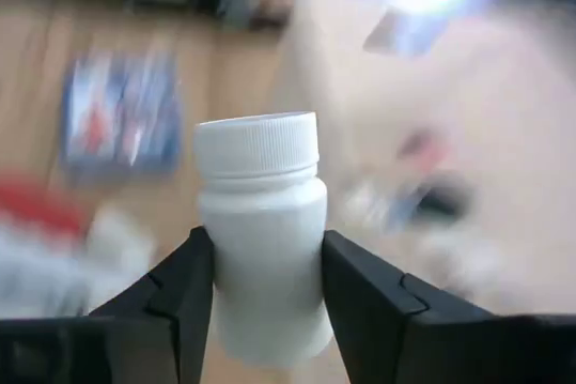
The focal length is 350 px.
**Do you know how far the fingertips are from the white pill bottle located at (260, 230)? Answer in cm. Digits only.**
2.1

